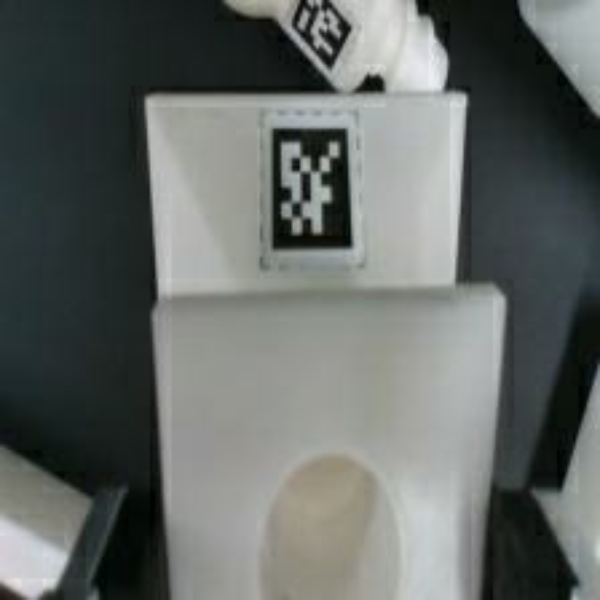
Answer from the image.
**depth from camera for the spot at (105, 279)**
223 millimetres

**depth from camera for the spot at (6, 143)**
215 millimetres

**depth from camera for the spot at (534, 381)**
223 millimetres

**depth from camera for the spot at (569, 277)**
216 millimetres

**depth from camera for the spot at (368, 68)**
174 millimetres

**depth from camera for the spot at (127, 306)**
225 millimetres

